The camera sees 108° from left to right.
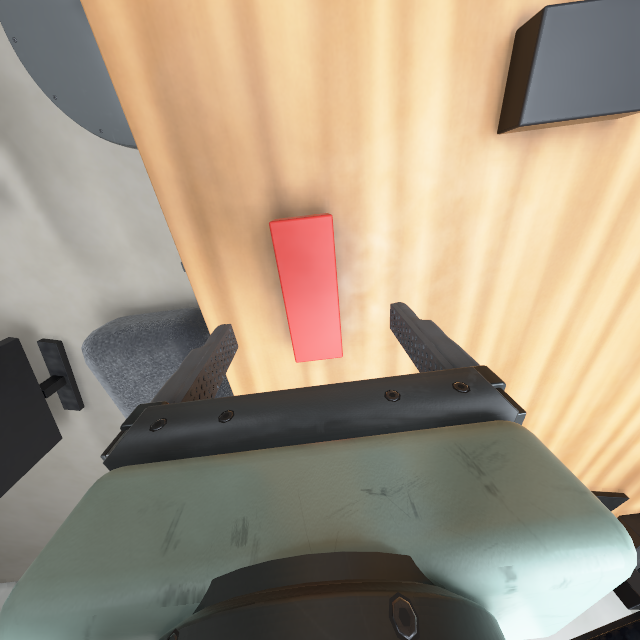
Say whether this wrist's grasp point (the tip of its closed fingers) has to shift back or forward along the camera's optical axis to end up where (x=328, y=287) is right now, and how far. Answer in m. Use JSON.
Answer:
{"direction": "forward", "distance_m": 0.059}

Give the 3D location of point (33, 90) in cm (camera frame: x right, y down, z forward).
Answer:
(-88.0, -70.5, 70.3)

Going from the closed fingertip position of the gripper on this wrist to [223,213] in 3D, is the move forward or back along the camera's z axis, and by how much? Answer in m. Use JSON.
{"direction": "forward", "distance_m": 0.059}

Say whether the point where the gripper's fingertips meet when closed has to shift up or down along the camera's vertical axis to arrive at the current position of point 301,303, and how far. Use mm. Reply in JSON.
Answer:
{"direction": "up", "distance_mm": 20}

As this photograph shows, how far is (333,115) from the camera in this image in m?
0.194

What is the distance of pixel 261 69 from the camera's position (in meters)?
0.179

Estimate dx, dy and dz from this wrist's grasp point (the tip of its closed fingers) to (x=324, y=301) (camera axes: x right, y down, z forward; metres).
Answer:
(0.010, -0.023, 0.065)

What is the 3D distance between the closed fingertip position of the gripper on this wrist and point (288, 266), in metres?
0.075

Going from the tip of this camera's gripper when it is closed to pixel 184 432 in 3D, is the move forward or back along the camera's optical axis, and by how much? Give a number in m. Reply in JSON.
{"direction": "back", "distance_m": 0.098}

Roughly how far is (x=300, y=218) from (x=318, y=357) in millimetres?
145

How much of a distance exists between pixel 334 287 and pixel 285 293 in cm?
4.8

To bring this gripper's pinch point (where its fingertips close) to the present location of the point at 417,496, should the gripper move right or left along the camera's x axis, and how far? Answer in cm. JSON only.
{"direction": "right", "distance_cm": 2.5}

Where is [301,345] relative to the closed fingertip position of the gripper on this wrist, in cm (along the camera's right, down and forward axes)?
(-1.5, 2.4, 8.7)

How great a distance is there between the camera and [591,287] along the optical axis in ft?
0.918

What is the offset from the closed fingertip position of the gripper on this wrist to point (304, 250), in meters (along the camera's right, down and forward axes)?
(-0.008, -0.066, 0.042)

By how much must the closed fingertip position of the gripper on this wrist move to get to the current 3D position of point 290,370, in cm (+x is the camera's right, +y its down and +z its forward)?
(-3.5, 6.5, 14.9)

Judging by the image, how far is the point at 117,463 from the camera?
0.060m

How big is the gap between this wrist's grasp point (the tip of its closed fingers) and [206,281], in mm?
155

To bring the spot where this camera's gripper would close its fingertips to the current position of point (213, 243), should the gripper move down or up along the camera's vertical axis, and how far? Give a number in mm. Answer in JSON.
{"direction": "up", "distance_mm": 82}

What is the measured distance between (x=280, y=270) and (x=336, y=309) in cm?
6.7
